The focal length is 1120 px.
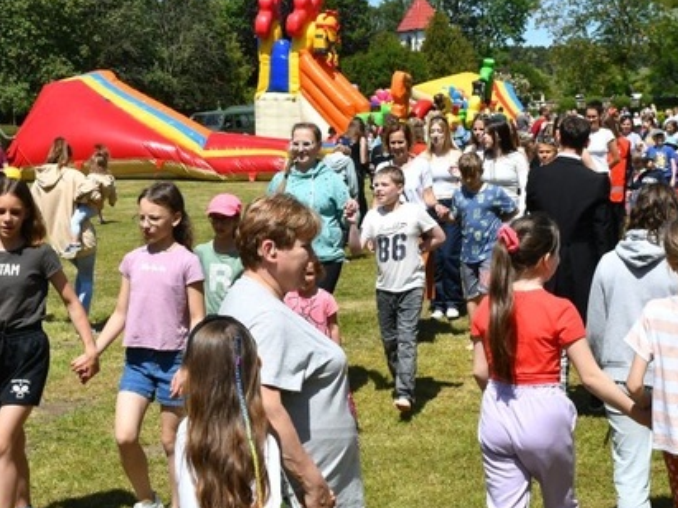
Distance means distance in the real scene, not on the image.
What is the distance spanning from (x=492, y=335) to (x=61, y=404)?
4.99 m

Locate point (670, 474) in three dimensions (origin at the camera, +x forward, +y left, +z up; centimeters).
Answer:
(454, -133, -88)

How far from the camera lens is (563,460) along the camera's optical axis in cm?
452

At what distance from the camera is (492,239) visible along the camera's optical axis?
31.3 ft

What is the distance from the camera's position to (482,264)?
31.0ft

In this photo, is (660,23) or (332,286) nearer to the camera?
(332,286)

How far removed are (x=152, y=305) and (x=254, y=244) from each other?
1.88 meters

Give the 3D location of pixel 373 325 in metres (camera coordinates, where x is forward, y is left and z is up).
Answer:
(10.86, -0.33, -0.69)

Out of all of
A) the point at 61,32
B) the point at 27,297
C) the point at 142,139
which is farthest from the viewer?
the point at 61,32

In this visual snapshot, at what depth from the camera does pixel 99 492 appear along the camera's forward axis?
21.9 feet

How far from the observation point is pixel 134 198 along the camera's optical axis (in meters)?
23.2

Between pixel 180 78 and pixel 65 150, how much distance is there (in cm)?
5493

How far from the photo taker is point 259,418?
3.16 metres

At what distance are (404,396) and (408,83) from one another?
2151 cm

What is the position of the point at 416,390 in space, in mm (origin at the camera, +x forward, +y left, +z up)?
(8710, -599, -1053)

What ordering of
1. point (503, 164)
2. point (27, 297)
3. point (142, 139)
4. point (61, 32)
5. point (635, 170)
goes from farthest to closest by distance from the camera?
point (61, 32) > point (142, 139) > point (635, 170) > point (503, 164) > point (27, 297)

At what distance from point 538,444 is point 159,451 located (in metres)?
3.64

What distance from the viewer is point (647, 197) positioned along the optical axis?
18.6 ft

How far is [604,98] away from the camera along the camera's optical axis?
61.0 meters

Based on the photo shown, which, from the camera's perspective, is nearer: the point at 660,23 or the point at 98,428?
the point at 98,428

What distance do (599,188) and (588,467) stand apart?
174 cm

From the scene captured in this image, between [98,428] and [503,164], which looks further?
[503,164]

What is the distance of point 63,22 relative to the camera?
5610 centimetres
